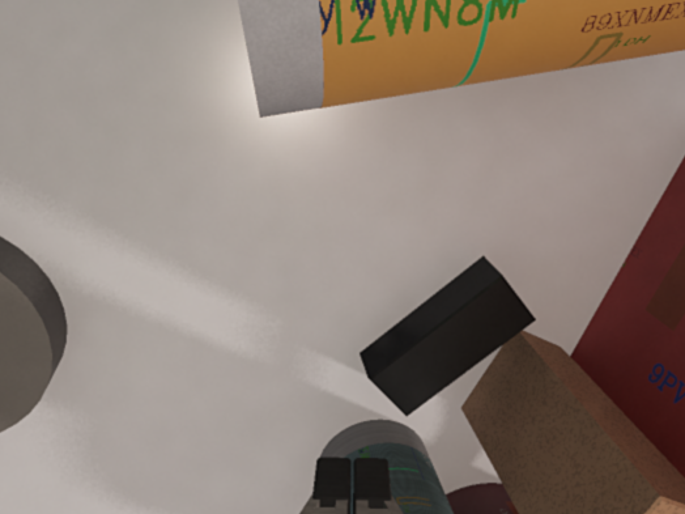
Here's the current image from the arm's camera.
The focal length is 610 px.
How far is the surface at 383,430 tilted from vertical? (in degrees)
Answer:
0 deg
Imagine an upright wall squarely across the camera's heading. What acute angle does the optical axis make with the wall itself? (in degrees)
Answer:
23 deg
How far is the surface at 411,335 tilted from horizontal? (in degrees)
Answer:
89 deg
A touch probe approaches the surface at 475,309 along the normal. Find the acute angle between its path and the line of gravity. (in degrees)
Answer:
1 deg
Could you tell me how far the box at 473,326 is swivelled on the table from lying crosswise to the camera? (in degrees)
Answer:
39 deg
